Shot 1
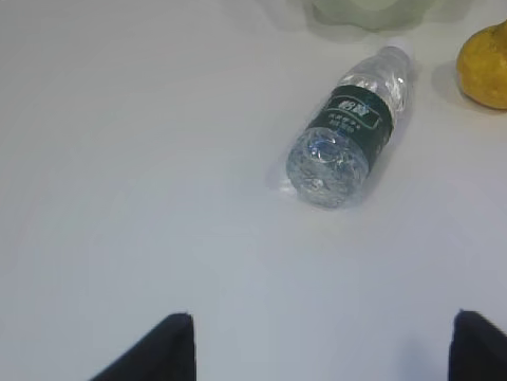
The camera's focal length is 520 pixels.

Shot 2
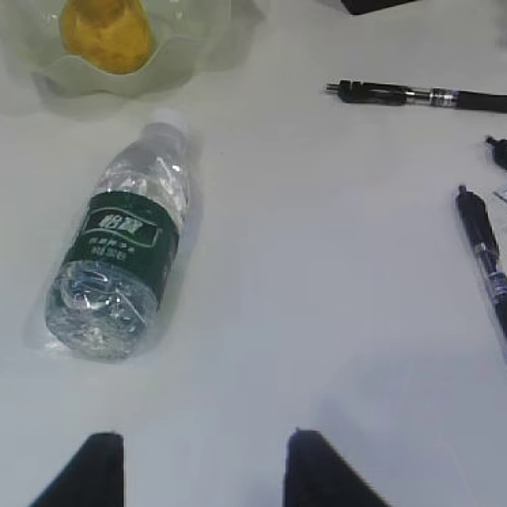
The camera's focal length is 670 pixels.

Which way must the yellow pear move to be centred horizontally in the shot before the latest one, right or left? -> left
